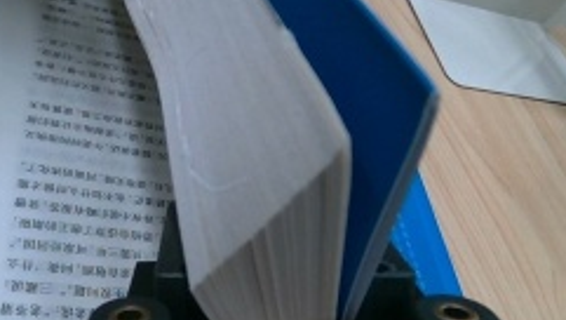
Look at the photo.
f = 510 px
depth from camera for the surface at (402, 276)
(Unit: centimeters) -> Its depth is about 7.8 centimeters.
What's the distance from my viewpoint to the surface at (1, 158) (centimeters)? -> I'd estimate 16.5 centimeters.
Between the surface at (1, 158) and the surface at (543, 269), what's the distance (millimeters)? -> My estimate is 245 millimeters.
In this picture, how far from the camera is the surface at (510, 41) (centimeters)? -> Around 38.7 centimeters.
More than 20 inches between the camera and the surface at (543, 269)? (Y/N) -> N.
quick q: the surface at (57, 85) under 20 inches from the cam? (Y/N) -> Y.
